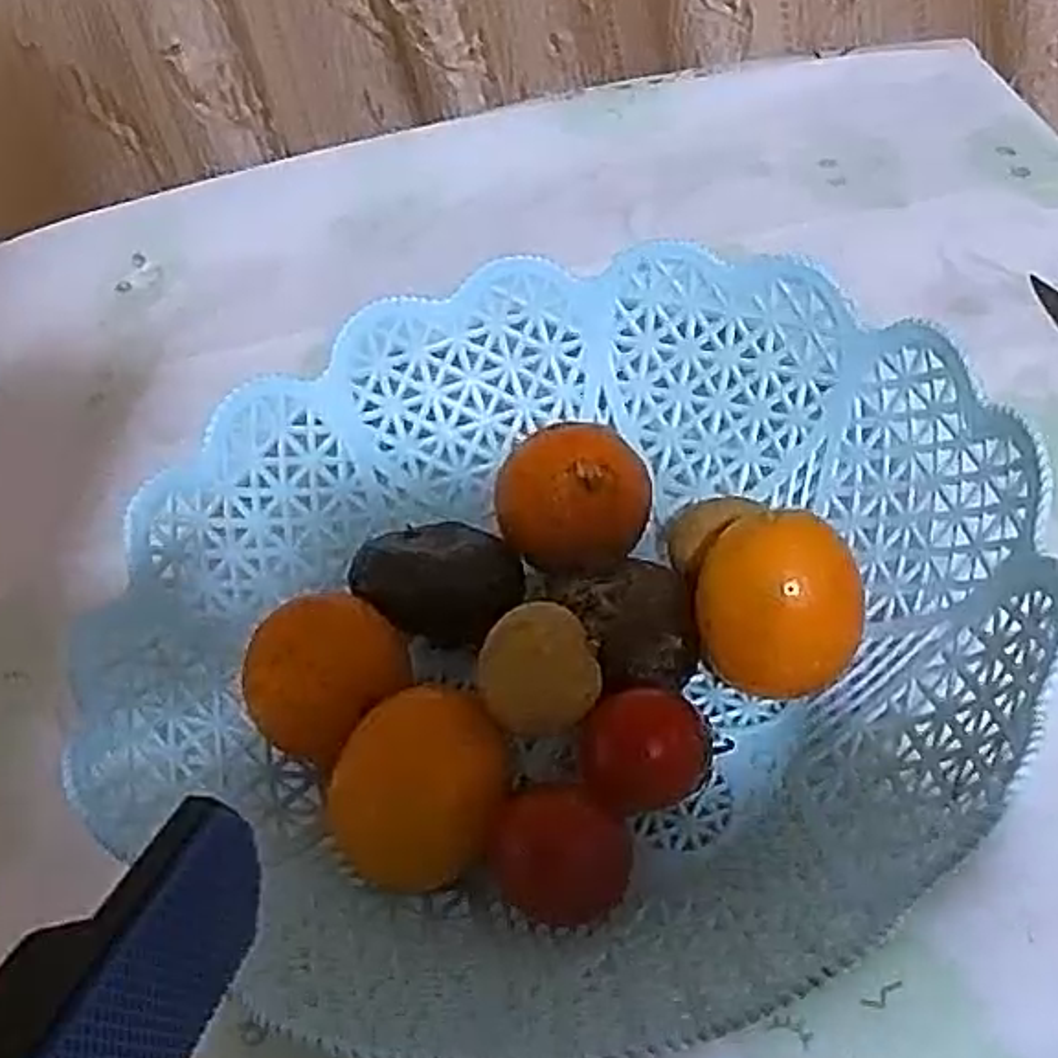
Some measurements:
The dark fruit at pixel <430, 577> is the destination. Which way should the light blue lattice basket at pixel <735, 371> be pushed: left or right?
left
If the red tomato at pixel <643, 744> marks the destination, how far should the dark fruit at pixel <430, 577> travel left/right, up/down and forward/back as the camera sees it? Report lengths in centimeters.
right: 5.2 centimetres, down: 3.1 centimetres, back: 3.6 centimetres
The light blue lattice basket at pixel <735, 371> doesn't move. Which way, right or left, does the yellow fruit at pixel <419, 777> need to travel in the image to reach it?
right
